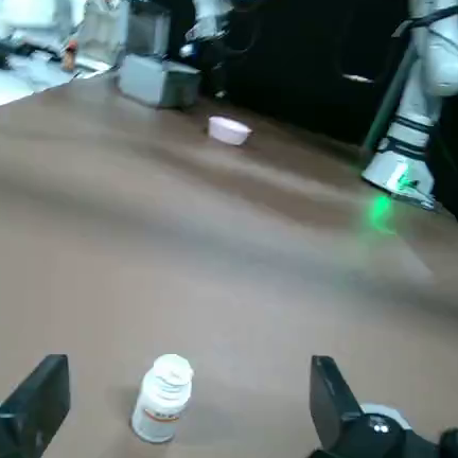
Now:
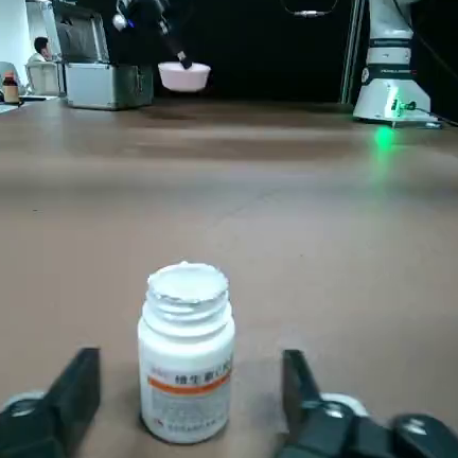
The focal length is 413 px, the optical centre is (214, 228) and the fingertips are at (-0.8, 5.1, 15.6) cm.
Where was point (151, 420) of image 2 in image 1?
[136, 426]
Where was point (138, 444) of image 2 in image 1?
[125, 438]
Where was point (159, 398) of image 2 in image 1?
[144, 418]
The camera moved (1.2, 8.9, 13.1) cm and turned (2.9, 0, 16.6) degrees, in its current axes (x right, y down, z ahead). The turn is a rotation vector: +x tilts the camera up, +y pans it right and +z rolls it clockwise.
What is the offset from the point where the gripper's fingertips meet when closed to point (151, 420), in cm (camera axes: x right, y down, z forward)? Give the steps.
Same point in image 1: (136, 426)
Lens distortion: small
With the camera's turn undone = (136, 426) rotated by (-2.9, 0, -16.6) degrees = (198, 467)
Parallax in x = 198 - 151 = 47 px
Pixels from centre = 198 - 214 = -16 px
Depth = (focal length * move right - pixels from centre * move ahead) / parallax = (413 * 1.2 - (-16) * 13.1) / 47 = (495.6 - (-209.6)) / 47 = 705.2 / 47 = 15.0 cm
Right of the camera = (x - centre x) * depth / focal length = (151 - 214) * 15.0 / 413 = -2.3 cm
Down from the camera = (y - centre y) * depth / focal length = (420 - 228) * 15.0 / 413 = 7.0 cm
From the fingertips = (right, down, depth) - fingertips = (-2.3, 7.0, 15.0) - (-0.8, 5.1, 15.6) = (-1.5, 1.9, -0.6) cm
Between the fingers? no
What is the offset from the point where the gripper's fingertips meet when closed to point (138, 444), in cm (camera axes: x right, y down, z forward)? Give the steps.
Same point in image 1: (125, 438)
Lens distortion: small
With the camera's turn undone = (125, 438) rotated by (-2.9, 0, -16.6) degrees = (191, 482)
Parallax in x = 191 - 138 = 53 px
Pixels from centre = 191 - 214 = -23 px
Depth = (focal length * move right - pixels from centre * move ahead) / parallax = (413 * 1.2 - (-23) * 13.1) / 53 = (495.6 - (-301.3)) / 53 = 796.9 / 53 = 15.0 cm
Right of the camera = (x - centre x) * depth / focal length = (138 - 214) * 15.0 / 413 = -2.8 cm
Down from the camera = (y - centre y) * depth / focal length = (444 - 228) * 15.0 / 413 = 7.8 cm
From the fingertips = (right, down, depth) - fingertips = (-2.8, 7.8, 15.0) - (-0.8, 5.1, 15.6) = (-2.0, 2.7, -0.6) cm
Between the fingers? no
